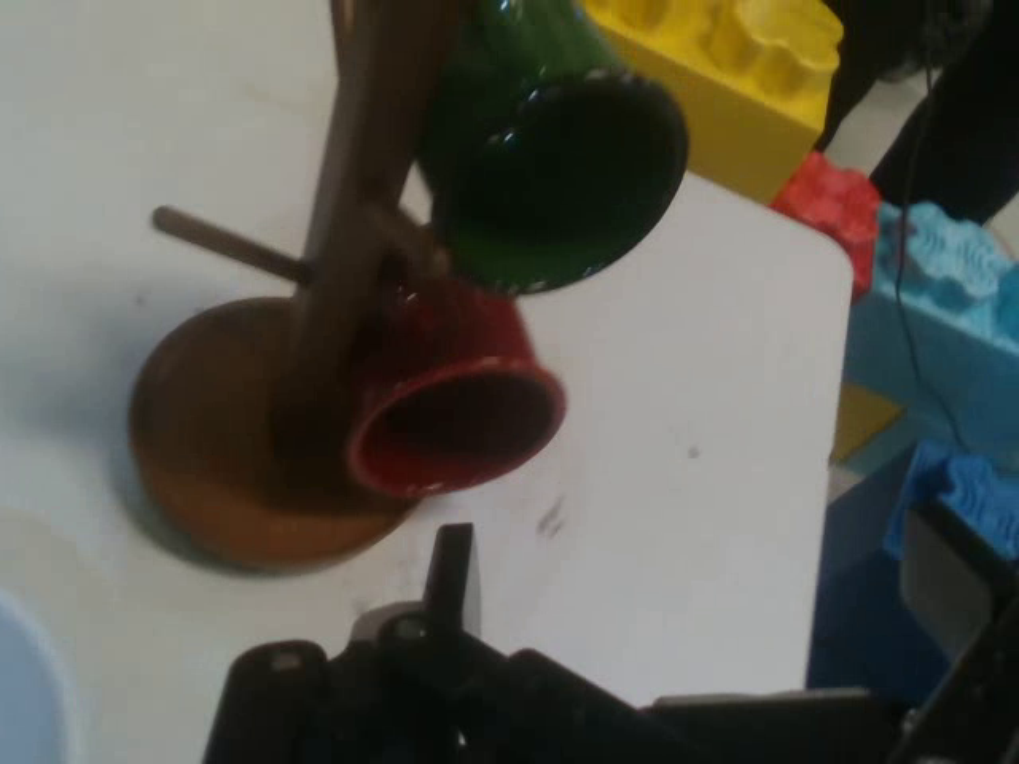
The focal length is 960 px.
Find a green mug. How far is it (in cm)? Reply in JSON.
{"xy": [553, 152], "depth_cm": 35.0}
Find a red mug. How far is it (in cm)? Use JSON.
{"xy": [457, 405], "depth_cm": 47.3}
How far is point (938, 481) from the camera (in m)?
0.921
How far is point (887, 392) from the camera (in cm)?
119.6
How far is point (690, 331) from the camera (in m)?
0.613
